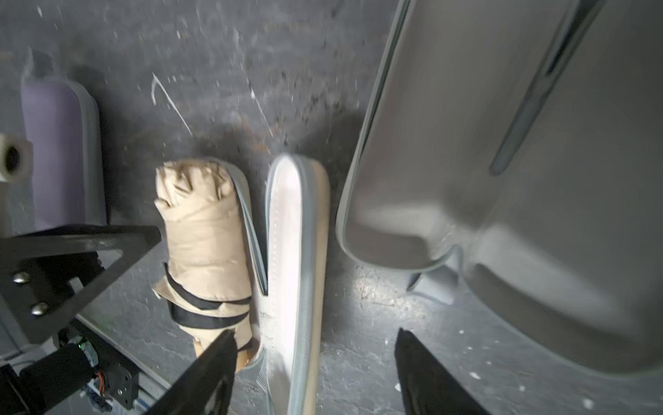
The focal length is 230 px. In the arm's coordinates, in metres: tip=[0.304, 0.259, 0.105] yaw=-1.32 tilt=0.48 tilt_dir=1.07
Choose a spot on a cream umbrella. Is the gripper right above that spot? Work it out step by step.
Cream umbrella: at (204, 236)
Spot straight below the gripper: (364, 260)
Error right in the image ≈ -0.112 m
Error up in the image ≈ 0.018 m
Image right, in the arm's axes = (cos(yaw), sin(yaw)) = (cos(-1.32), sin(-1.32)) = (0.248, -0.969)
Image up, in the arm's axes = (-sin(yaw), cos(yaw)) = (0.969, 0.248)
Move = error right × image right + error up × image up = -0.112 × (0.248, -0.969) + 0.018 × (0.969, 0.248) = (-0.010, 0.113) m
Goal = tip + move = (0.304, 0.259) + (-0.010, 0.113) = (0.294, 0.372) m
Distance to move = √((-0.010)² + 0.113²) = 0.113 m
Lined up (within 0.02 m)? 0.113 ≥ 0.02, so no
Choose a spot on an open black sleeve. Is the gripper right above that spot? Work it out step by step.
Open black sleeve: at (501, 179)
Spot straight below the gripper: (364, 260)
Error right in the image ≈ 0.084 m
Error up in the image ≈ 0.060 m
Image right, in the arm's axes = (cos(yaw), sin(yaw)) = (cos(-1.32), sin(-1.32)) = (0.248, -0.969)
Image up, in the arm's axes = (-sin(yaw), cos(yaw)) = (0.969, 0.248)
Move = error right × image right + error up × image up = 0.084 × (0.248, -0.969) + 0.060 × (0.969, 0.248) = (0.079, -0.067) m
Goal = tip + move = (0.304, 0.259) + (0.079, -0.067) = (0.383, 0.192) m
Distance to move = √(0.079² + (-0.067)²) = 0.104 m
Lined up (within 0.02 m)? 0.104 ≥ 0.02, so no
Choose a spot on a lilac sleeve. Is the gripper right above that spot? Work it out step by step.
Lilac sleeve: at (60, 154)
Spot straight below the gripper: (364, 260)
Error right in the image ≈ -0.307 m
Error up in the image ≈ 0.080 m
Image right, in the arm's axes = (cos(yaw), sin(yaw)) = (cos(-1.32), sin(-1.32)) = (0.248, -0.969)
Image up, in the arm's axes = (-sin(yaw), cos(yaw)) = (0.969, 0.248)
Move = error right × image right + error up × image up = -0.307 × (0.248, -0.969) + 0.080 × (0.969, 0.248) = (0.001, 0.317) m
Goal = tip + move = (0.304, 0.259) + (0.001, 0.317) = (0.305, 0.576) m
Distance to move = √(0.001² + 0.317²) = 0.317 m
Lined up (within 0.02 m)? 0.317 ≥ 0.02, so no
